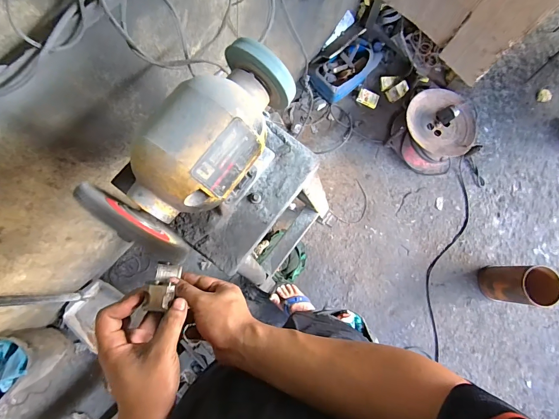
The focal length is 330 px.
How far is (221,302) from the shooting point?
384mm

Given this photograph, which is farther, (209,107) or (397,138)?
(397,138)

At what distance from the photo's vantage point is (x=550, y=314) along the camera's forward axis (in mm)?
1287

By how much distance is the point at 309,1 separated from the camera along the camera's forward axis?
3.524 feet

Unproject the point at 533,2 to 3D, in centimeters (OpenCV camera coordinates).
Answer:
(65.9, -53.8, 80.0)

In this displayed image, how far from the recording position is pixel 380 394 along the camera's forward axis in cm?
28.9

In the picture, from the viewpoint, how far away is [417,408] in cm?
26.9

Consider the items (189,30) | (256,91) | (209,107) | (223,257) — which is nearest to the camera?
(209,107)

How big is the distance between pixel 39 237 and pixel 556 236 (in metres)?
1.87

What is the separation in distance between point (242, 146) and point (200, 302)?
0.632 feet

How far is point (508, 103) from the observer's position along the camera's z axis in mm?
1397

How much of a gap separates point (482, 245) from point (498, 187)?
0.26 meters

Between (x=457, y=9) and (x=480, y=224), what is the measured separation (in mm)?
831

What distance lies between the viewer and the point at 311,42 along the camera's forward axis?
1.28m

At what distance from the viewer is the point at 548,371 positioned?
1275mm

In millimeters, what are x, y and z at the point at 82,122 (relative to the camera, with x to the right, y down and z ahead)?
(-421, -189, 738)

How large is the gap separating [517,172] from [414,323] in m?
0.81

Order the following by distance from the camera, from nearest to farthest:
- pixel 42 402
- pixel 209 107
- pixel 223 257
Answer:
pixel 209 107
pixel 223 257
pixel 42 402

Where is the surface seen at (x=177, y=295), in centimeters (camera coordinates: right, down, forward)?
(-11.9, 10.2, 39.9)

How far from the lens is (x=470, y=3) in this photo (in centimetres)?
93.7

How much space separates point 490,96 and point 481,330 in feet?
3.34

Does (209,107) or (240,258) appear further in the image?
(240,258)
